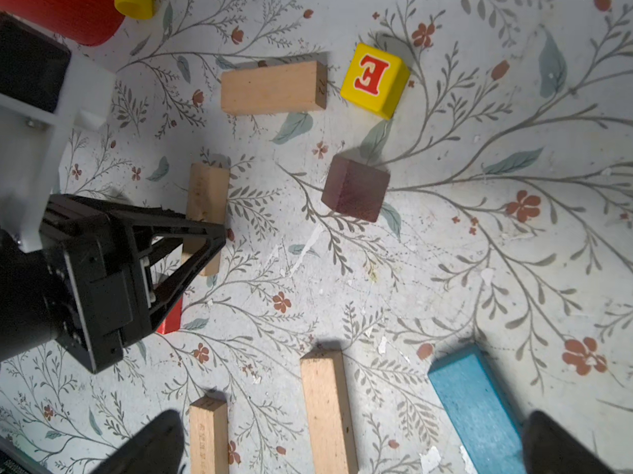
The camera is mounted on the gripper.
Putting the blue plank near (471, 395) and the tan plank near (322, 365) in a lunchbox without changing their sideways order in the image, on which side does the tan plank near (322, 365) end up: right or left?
left
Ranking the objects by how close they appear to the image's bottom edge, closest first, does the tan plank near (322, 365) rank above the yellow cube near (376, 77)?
yes
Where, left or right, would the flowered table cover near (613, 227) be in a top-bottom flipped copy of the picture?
right
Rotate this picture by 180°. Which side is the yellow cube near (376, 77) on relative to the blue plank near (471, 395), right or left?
right
